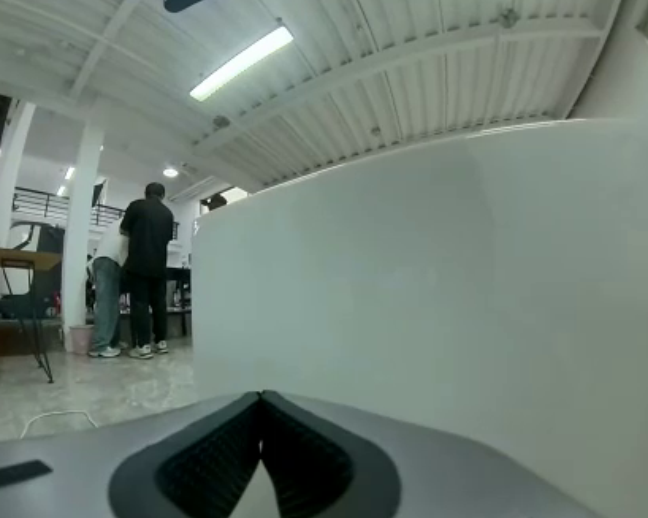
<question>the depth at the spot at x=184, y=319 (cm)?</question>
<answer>approx. 270.8cm</answer>
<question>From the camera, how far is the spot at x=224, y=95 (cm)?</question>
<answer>approx. 251.9cm</answer>
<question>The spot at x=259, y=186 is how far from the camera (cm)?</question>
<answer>approx. 486.2cm</answer>
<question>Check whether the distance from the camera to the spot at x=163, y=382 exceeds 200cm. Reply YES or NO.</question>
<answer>NO</answer>
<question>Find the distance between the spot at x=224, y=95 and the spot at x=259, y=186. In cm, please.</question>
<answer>approx. 240.7cm</answer>
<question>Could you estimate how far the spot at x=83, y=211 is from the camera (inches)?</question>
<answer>approx. 66.8in</answer>
